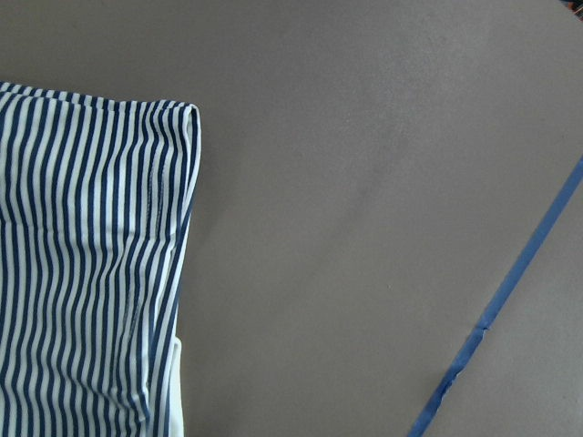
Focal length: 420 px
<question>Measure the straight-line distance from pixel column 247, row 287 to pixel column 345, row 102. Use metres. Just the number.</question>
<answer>0.136</answer>
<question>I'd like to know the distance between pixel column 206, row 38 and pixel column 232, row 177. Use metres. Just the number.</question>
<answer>0.086</answer>
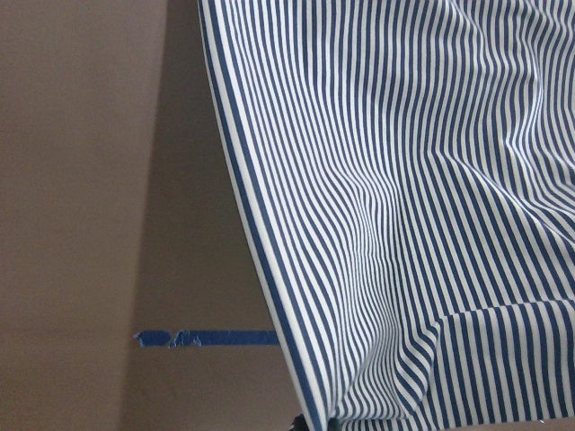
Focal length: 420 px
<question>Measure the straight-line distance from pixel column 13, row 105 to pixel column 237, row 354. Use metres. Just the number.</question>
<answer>0.194</answer>
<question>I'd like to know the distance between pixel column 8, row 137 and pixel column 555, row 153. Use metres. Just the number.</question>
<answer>0.361</answer>
